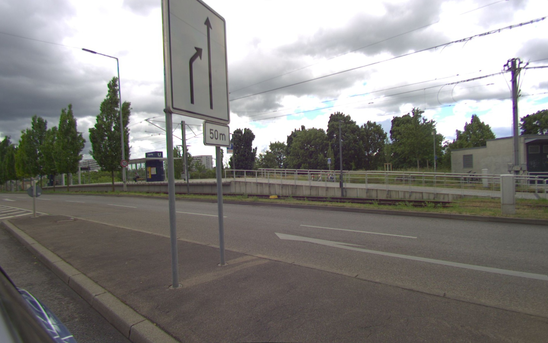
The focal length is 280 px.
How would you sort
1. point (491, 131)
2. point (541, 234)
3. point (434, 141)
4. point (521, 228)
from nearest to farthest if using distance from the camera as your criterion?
point (541, 234)
point (521, 228)
point (434, 141)
point (491, 131)

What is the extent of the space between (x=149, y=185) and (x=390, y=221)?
95.8 ft

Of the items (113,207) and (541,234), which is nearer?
(541,234)

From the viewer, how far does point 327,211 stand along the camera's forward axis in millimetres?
11025

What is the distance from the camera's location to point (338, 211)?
427 inches

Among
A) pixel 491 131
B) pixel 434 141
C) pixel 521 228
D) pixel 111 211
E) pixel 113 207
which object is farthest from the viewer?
pixel 491 131

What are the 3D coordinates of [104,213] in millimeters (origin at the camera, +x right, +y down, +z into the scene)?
(-6849, 1743, 11763)

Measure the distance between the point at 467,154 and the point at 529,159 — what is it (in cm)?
619

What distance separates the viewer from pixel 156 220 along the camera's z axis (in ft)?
32.0

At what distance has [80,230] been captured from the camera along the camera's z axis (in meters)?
7.36

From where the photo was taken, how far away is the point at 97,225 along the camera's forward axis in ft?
26.5

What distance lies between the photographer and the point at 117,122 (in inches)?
1064

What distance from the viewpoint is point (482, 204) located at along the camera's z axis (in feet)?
39.2

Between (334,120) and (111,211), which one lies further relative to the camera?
(334,120)

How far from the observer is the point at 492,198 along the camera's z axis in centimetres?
1324

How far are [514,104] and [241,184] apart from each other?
1986 cm

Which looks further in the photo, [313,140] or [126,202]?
[313,140]

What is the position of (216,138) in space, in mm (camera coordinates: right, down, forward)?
(-783, -456, 4194)

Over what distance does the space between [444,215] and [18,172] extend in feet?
193

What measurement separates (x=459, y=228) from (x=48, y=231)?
10.4 meters

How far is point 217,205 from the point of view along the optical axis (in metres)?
14.2

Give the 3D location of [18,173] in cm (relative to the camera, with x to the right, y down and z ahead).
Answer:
(-4038, 52, 4583)

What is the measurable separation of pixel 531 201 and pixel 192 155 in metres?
49.3
